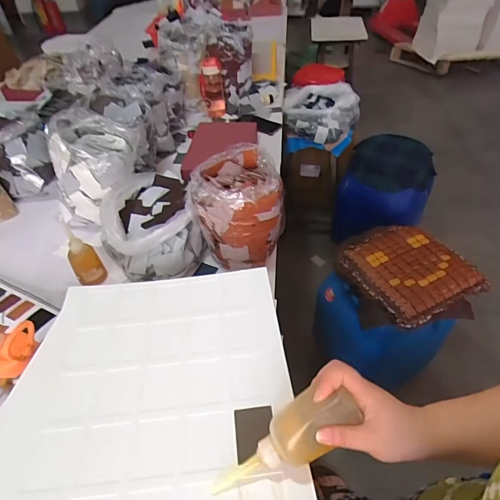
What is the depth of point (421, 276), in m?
1.03
